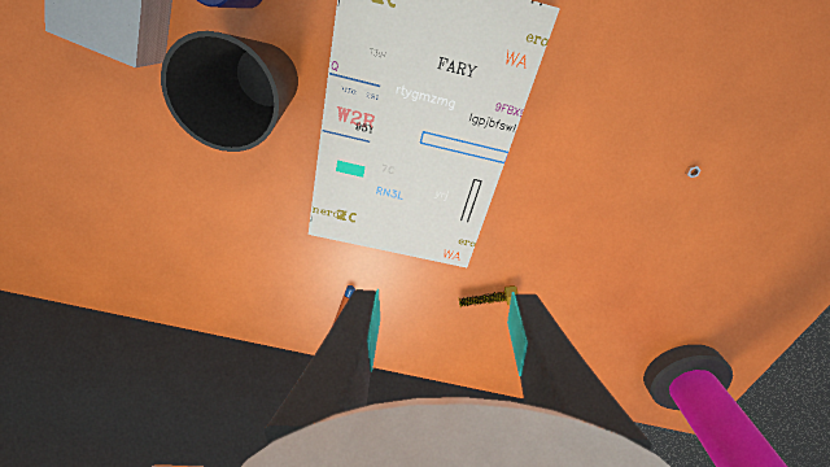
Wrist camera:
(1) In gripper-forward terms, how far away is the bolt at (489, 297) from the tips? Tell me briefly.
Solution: Approx. 23.1 cm.
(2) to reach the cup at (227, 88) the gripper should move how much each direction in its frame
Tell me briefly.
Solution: The move is 16.3 cm left, 1.6 cm up and 22.5 cm forward.
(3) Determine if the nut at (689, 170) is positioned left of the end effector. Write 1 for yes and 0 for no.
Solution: 0
